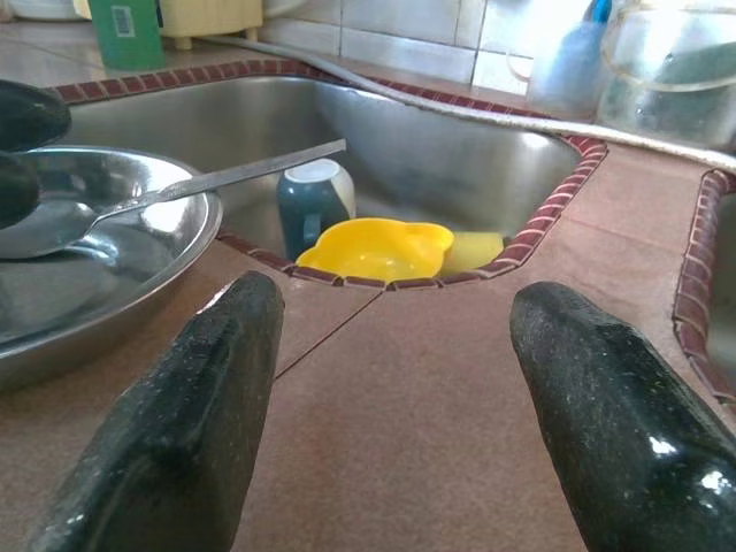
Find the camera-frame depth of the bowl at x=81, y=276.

Looks like 183 mm.

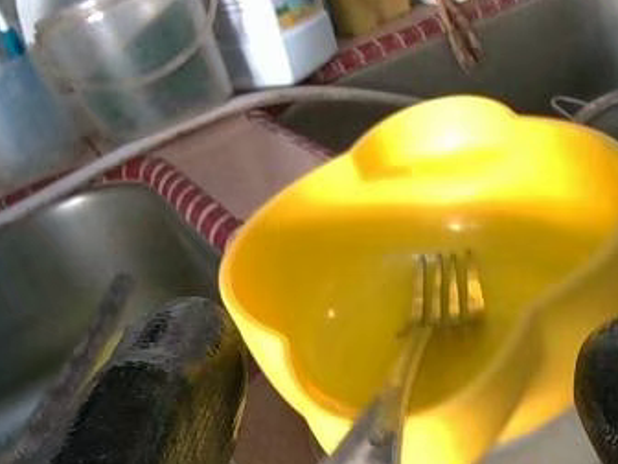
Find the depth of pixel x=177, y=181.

Looks like 459 mm.

